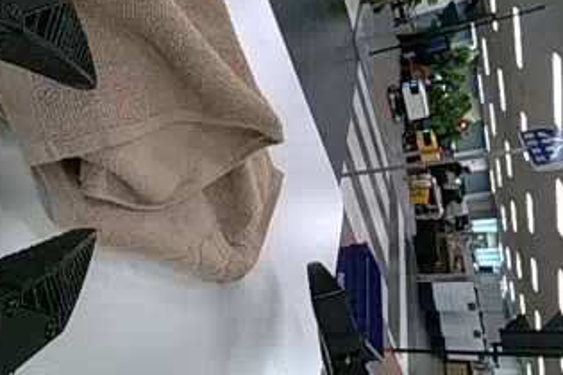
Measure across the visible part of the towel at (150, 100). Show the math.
Physical span ≈ 16.2 cm
Opposite edges: (39, 186), (235, 36)
Span in pixels = √((235 - 39)² + (186 - 36)²) = 247 px
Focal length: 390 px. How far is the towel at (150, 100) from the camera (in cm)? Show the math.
Depth = focal length × physical span / span in pixels = 390 × 16.2 / 247 = 25.6 cm
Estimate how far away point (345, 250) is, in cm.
219.5
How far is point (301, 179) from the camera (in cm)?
60.3
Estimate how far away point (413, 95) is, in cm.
807.5
